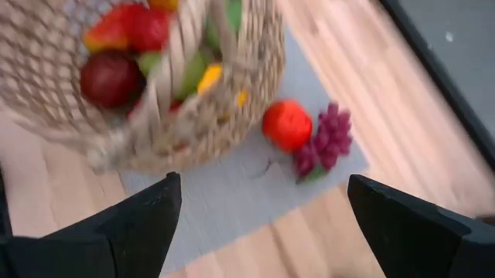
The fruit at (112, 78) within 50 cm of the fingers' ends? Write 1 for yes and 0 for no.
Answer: 1
